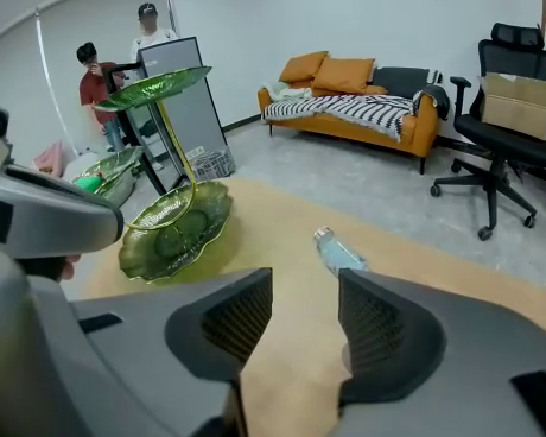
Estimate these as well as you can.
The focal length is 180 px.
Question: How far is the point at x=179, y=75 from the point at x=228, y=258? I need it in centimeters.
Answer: Roughly 25.8 cm.

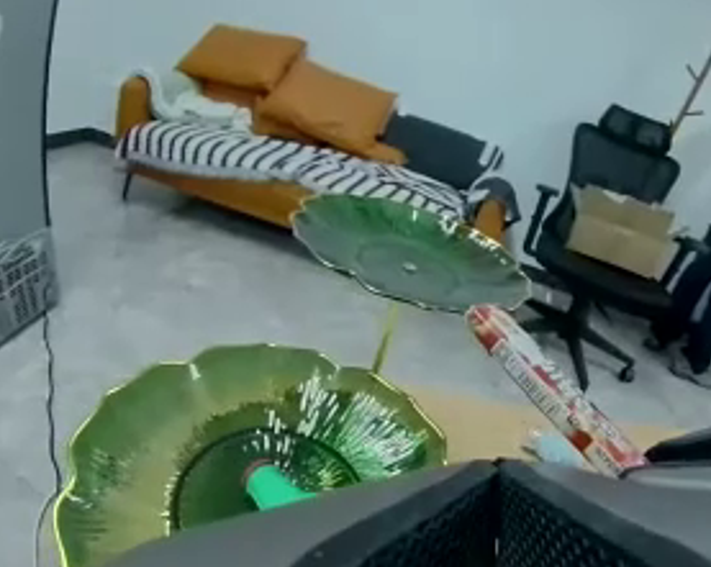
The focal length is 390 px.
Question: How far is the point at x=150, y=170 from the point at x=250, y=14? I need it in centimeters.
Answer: Roughly 97.5 cm.

